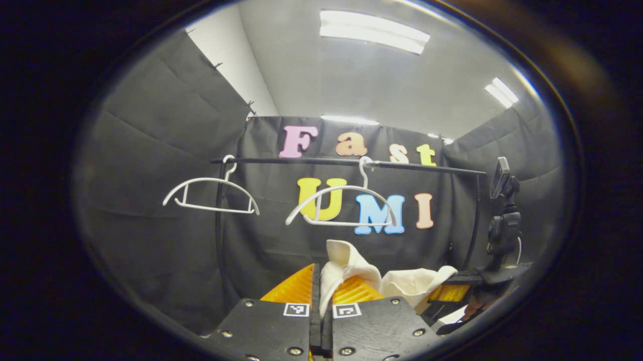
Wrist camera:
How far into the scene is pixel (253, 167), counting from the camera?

Roughly 1066 mm from the viewpoint.

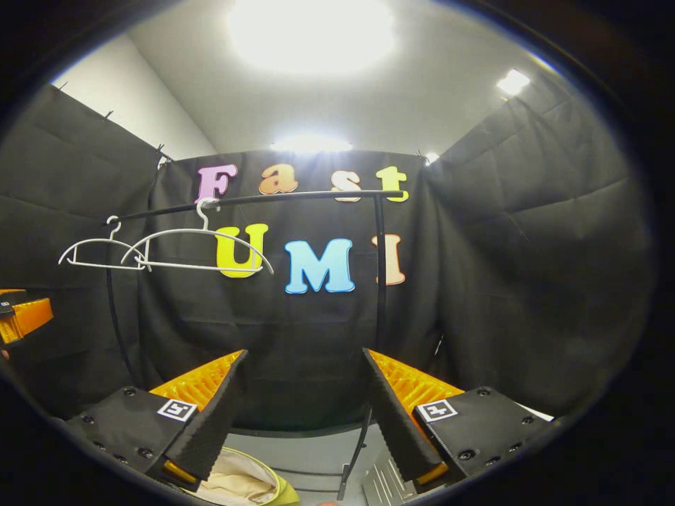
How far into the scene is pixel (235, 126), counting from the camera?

Roughly 2354 mm from the viewpoint.

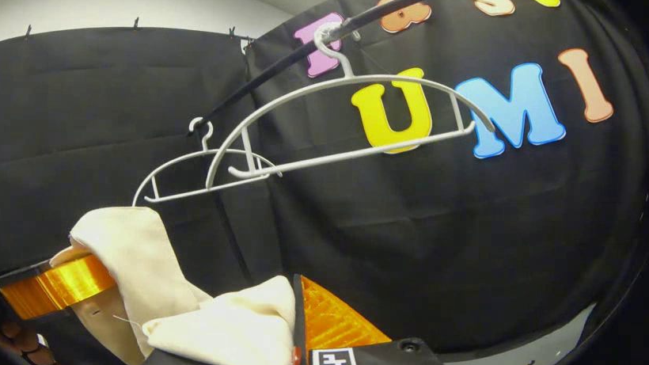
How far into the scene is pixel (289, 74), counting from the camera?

Roughly 1101 mm from the viewpoint.

